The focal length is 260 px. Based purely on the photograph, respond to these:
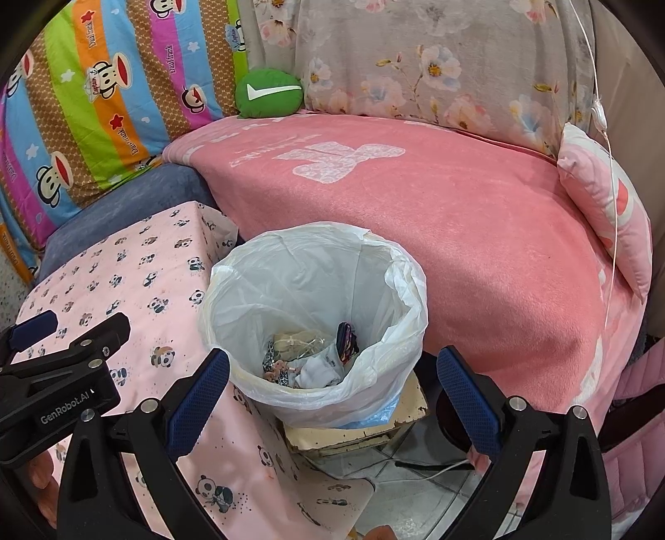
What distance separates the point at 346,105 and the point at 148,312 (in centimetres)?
114.2

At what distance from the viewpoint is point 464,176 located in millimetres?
437

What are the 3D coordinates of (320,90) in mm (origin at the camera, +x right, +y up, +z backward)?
(-65, 883, -969)

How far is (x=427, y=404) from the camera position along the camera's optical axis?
16.42 inches

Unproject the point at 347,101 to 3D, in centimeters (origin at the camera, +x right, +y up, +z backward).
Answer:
(5.9, 80.7, -96.6)

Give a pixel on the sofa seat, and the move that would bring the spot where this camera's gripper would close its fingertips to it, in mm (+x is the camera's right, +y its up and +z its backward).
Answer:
(437, 208), offset (153, 144, -227)

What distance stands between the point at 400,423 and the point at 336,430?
11.5cm

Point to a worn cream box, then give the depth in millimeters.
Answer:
(376,431), 394 millimeters

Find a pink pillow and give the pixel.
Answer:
(607, 208)

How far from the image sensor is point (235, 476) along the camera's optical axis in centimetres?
15.2

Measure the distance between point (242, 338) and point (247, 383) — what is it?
5.63 inches

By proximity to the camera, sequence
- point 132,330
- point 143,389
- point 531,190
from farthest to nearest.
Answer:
point 531,190, point 132,330, point 143,389

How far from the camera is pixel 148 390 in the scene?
202 millimetres

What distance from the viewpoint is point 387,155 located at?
0.52 metres

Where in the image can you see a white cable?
[431, 477]

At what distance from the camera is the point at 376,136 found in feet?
2.12

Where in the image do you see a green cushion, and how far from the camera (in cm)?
(268,94), 100.3 cm

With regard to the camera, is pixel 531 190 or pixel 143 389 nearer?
pixel 143 389

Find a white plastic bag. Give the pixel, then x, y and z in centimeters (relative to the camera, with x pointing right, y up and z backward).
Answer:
[316, 291], at (-3.0, -2.0, -43.5)

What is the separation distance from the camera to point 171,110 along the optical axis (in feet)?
2.61

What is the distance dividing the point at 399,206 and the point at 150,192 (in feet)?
2.65

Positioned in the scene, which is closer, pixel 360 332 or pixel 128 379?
pixel 128 379

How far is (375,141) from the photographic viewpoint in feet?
1.99
